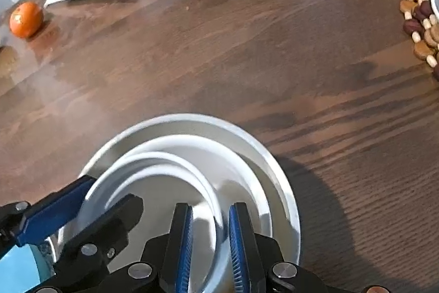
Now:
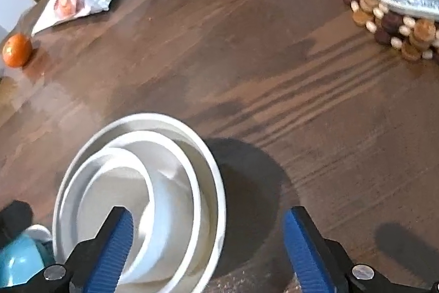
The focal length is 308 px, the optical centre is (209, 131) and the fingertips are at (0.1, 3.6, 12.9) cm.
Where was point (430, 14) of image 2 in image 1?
out of view
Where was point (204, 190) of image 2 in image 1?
[271, 210]
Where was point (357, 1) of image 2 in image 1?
[420, 32]
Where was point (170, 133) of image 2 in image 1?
[228, 141]
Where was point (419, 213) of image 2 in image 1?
out of view
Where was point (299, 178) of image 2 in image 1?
[352, 209]
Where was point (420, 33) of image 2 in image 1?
out of view
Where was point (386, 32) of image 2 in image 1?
out of view
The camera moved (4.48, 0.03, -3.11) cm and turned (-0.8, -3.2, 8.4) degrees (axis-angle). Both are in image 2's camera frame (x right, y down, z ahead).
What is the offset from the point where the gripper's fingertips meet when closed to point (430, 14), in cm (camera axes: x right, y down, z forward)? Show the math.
Same point in image 1: out of view, so can't triangulate
Estimated depth: about 15.7 cm
Right of the camera: about 14.9 cm
Down from the camera: about -7.9 cm
From the fingertips = (right, down, depth) - fingertips = (14.9, -7.9, 15.7) - (0.1, 3.6, 12.9) = (14.8, -11.5, 2.8) cm
Between the fingers? no
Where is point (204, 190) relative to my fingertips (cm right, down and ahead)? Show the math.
Same point in image 1: (271, 210)
Lens distortion: small
Without the rotation = (271, 210) rotated by (0.8, 3.2, -8.4) degrees = (300, 195)
Shift in x = 300 - 204 = 96 px
Pixels from centre = 300 - 209 = 91 px
Depth = (focal length * move right - pixels from centre * move ahead) / shift = (308 * 4.48 - 91 * (-3.11)) / 96 = (1379.84 - (-283.01)) / 96 = 1662.85 / 96 = 17.3 cm
Right of the camera = (x - centre x) * depth / focal length = (204 - 209) * 17.3 / 308 = -0.3 cm
Down from the camera = (y - centre y) * depth / focal length = (190 - 131) * 17.3 / 308 = 3.3 cm
From the fingertips = (right, down, depth) - fingertips = (-0.3, 3.3, 17.3) - (0.1, 3.6, 12.9) = (-0.4, -0.3, 4.4) cm
Between the fingers? no
